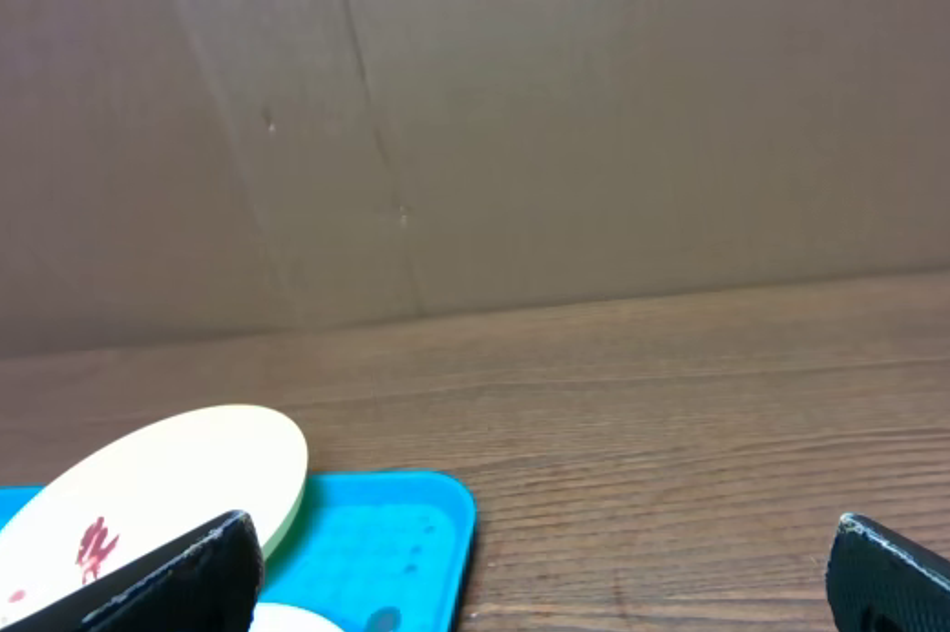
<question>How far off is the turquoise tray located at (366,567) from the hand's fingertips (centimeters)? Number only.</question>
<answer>27.9</answer>
